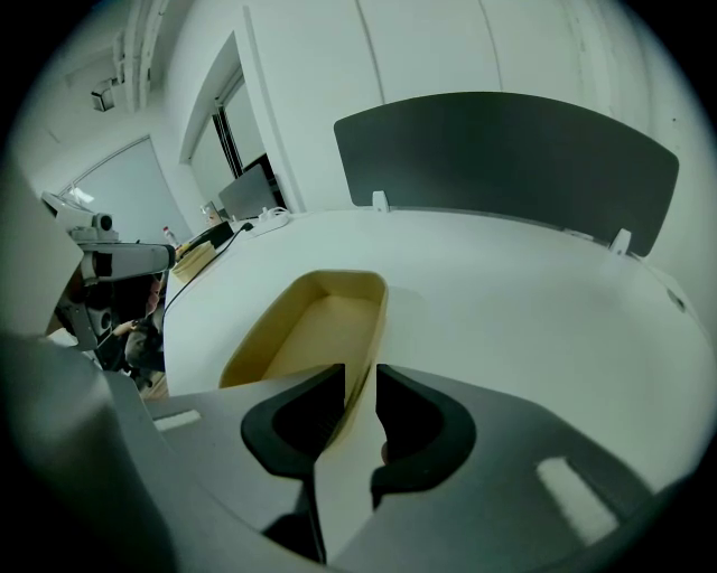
Of the two, the spot at column 220, row 204 and the spot at column 299, row 251, which is closest to the camera?
(A) the spot at column 220, row 204 (B) the spot at column 299, row 251
B
Which is at less depth: the spot at column 271, row 197 or the spot at column 487, row 206?
(A) the spot at column 271, row 197 (B) the spot at column 487, row 206
B
The spot at column 360, row 238 is how far from the camera?
(A) 76.4 in (B) 23.9 in (C) 13.4 in (D) 42.8 in
C
How far from the camera would you say the spot at column 512, row 310 is?
(A) 47.5 in (B) 5.9 in (C) 11.8 in (D) 23.7 in
B
I want to know how far the spot at column 472, row 162 is from the camera.
(A) 21.6 in (B) 10.0 in (C) 46.7 in
B
Estimate the distance that separates the spot at column 512, row 310 and the spot at column 220, row 204.
(A) 97.2 in (B) 414.6 in (C) 200.8 in
A
